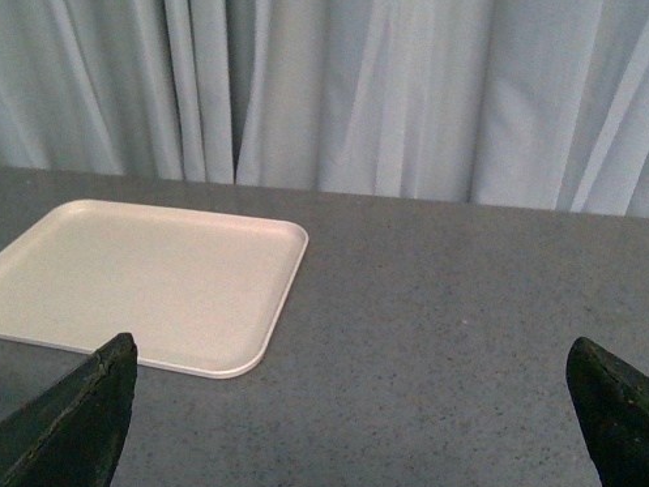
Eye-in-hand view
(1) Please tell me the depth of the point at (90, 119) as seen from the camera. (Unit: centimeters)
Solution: 66.0
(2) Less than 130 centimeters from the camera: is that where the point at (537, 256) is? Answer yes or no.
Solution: yes
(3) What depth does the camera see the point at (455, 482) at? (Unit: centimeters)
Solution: 33.6
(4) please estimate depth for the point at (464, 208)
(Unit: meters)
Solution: 0.637
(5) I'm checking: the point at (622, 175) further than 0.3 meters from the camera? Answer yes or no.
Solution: yes
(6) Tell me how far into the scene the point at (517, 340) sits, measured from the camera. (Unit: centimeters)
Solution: 44.3
